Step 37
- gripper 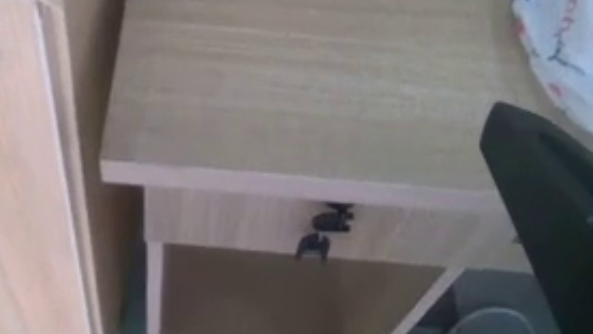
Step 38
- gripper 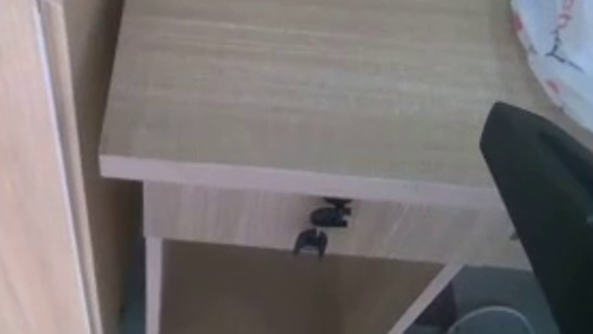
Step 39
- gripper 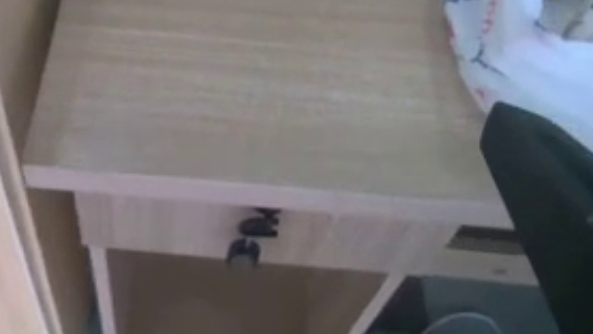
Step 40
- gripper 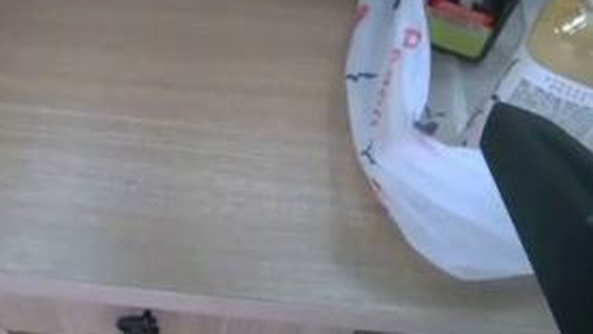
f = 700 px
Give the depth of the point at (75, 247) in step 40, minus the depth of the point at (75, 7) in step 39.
-4.3 inches.
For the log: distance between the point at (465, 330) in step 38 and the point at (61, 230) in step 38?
31.9 inches.
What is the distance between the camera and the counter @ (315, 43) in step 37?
22.5 inches.
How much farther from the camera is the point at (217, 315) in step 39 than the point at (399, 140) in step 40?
24.7 inches.
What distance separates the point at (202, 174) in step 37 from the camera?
19.3 inches.
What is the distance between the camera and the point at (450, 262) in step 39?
24.8 inches.
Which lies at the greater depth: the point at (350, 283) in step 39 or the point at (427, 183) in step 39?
The point at (350, 283) in step 39.
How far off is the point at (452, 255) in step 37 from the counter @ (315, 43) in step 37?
8.3 inches.
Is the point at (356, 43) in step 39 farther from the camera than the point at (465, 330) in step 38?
Nope.
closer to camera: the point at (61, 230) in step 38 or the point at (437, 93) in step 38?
The point at (437, 93) in step 38.
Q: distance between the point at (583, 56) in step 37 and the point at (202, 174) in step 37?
10.2 inches.
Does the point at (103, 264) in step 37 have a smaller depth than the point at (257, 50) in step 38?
Nope.
